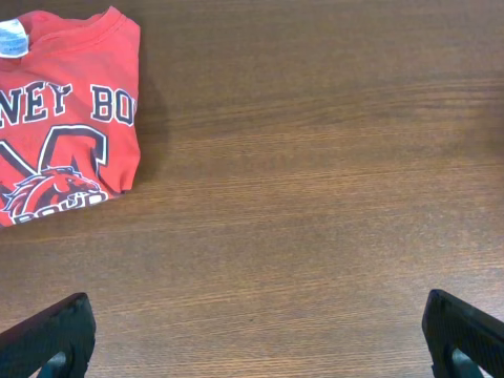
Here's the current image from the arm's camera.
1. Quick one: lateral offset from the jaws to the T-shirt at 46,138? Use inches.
left 7.4 inches
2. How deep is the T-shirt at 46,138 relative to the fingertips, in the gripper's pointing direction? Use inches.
approximately 8.4 inches
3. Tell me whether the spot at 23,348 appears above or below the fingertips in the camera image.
below
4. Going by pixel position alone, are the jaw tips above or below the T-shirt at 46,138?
below
